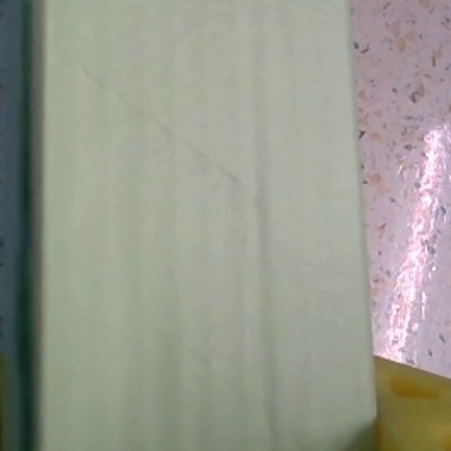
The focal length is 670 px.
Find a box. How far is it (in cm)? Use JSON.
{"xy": [181, 145], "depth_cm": 7.0}
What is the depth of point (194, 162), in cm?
7.0
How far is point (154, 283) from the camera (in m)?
0.067
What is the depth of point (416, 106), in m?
0.190
